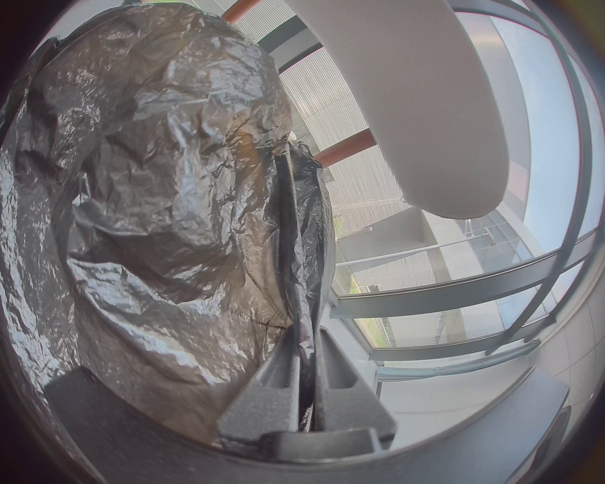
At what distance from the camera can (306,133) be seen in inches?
23.23

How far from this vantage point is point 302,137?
1.970ft
